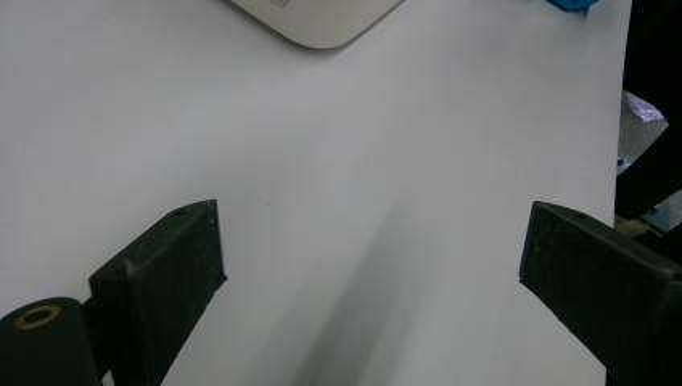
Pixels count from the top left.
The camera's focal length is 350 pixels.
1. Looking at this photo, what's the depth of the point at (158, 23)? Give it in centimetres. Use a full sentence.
The distance between the lens and the point at (158, 23) is 20.3 centimetres.
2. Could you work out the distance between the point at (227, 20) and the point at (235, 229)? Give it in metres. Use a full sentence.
The straight-line distance between the point at (227, 20) and the point at (235, 229) is 0.142 metres.
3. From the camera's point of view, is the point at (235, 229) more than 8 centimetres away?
yes
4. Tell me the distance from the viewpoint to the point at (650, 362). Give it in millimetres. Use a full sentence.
From where the picture was taken, the point at (650, 362) is about 64 millimetres away.
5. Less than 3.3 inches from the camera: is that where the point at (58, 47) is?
no
